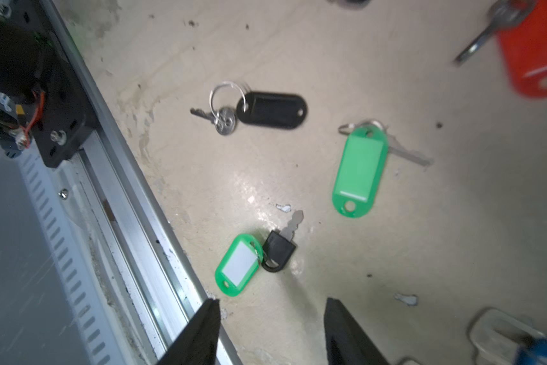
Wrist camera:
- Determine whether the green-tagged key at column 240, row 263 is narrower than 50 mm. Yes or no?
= Yes
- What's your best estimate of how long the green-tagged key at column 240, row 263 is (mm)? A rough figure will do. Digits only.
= 42
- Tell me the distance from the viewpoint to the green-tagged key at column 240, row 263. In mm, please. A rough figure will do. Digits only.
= 138
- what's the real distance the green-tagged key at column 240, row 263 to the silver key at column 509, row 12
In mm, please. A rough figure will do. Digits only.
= 182
